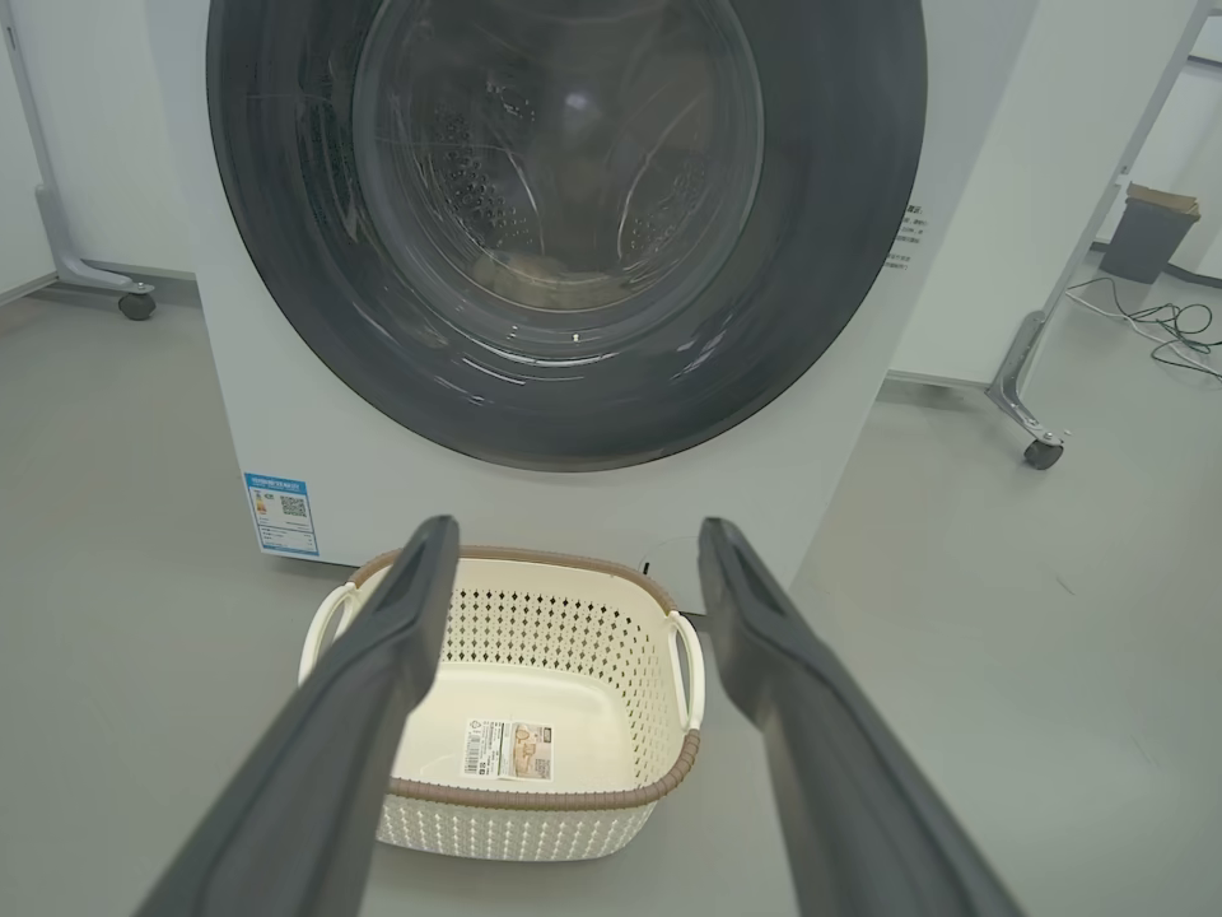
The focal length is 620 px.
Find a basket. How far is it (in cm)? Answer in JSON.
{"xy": [561, 622], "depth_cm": 61.1}
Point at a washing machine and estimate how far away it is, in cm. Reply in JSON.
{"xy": [573, 212], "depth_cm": 50.6}
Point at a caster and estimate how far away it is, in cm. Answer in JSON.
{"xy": [138, 303], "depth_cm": 126.4}
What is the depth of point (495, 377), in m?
0.524
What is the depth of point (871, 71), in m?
0.374
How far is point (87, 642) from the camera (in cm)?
62.5
